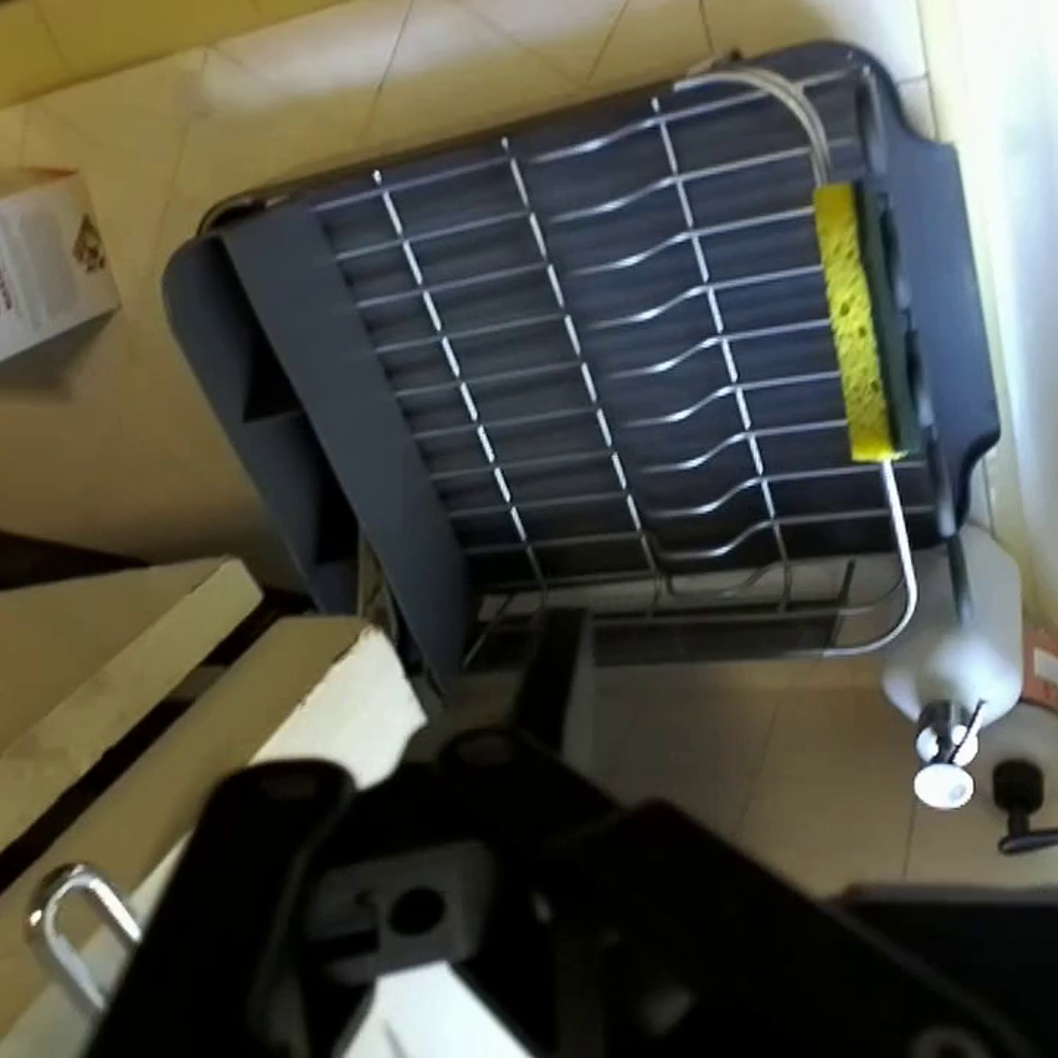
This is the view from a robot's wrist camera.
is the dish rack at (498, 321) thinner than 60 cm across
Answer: Yes
